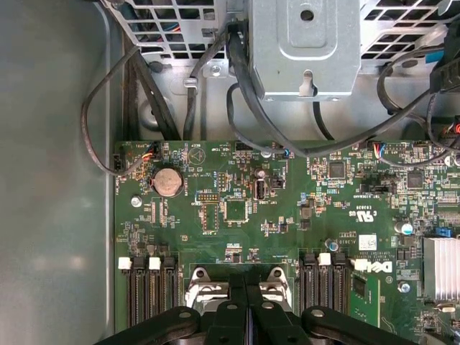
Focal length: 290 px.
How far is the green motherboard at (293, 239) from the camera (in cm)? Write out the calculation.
Real size ≈ 22.6 cm
Opposite edges: (114, 235), (423, 242)
Size in the image = sqrt((423 - 114)^2 + (242 - 235)^2) = 309 px
Depth = focal length * real size / size in the image = 290 * 22.6 / 309 = 21.2 cm
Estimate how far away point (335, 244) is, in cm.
20.0
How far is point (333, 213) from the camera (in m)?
0.21
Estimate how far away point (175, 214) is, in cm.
20.7
